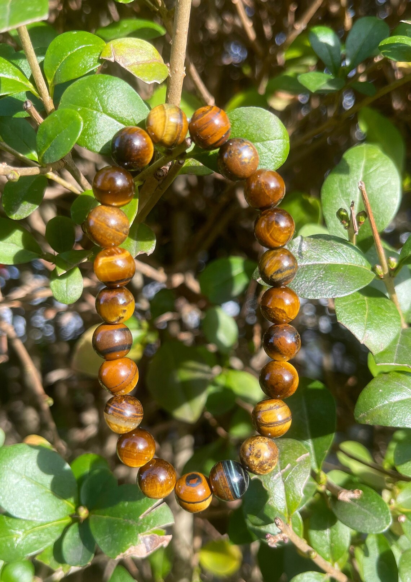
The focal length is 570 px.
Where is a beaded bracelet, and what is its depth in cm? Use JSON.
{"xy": [124, 305], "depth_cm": 11.5}
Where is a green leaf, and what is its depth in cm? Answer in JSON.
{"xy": [349, 190], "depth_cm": 13.9}
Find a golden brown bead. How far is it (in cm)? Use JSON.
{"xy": [167, 125], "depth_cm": 10.5}
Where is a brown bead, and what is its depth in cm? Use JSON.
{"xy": [210, 127], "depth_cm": 10.6}
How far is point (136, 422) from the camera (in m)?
0.117
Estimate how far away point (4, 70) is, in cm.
11.0
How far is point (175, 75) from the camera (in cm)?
11.1
